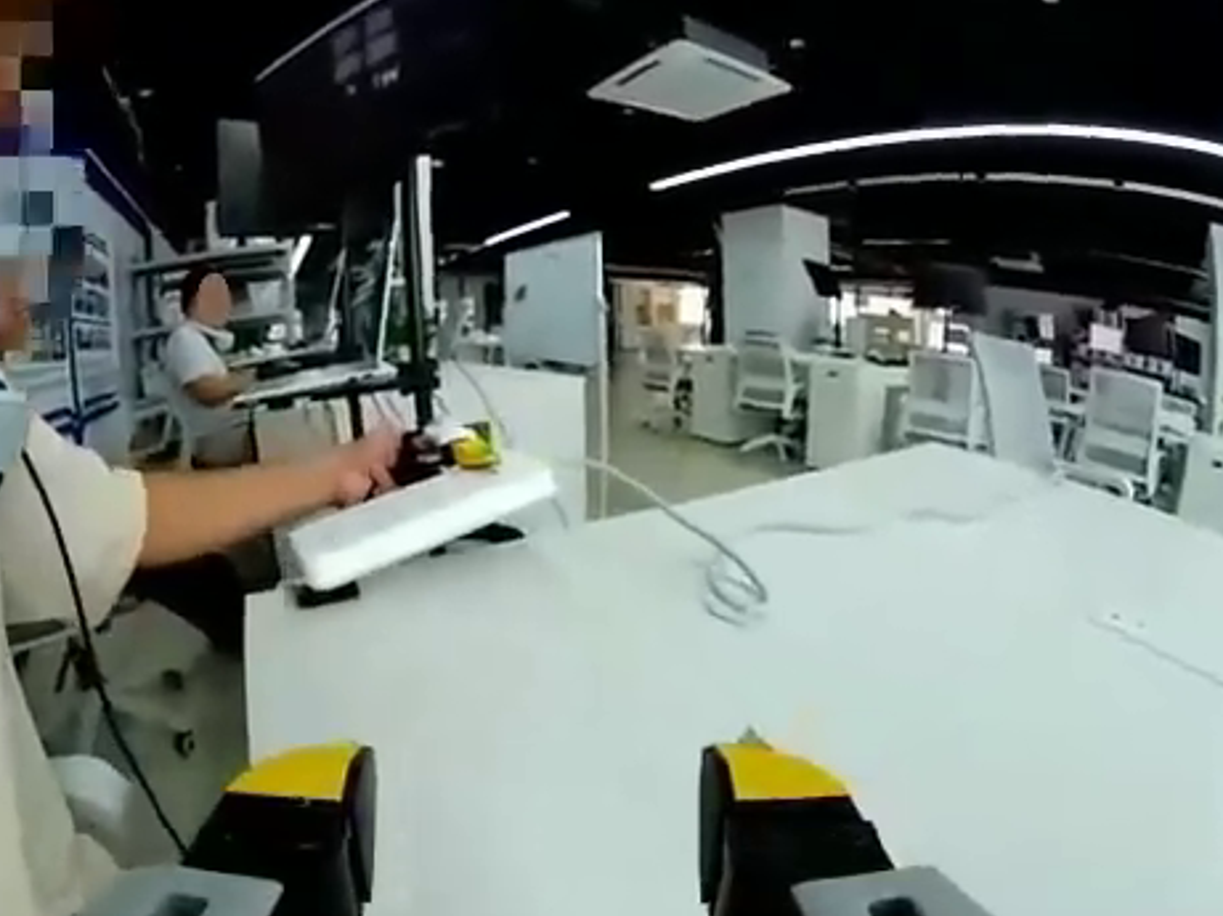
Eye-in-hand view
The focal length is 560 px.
What is the maximum extent of the white power strip?
Options: 0.148 m | 0.231 m
Answer:
0.231 m
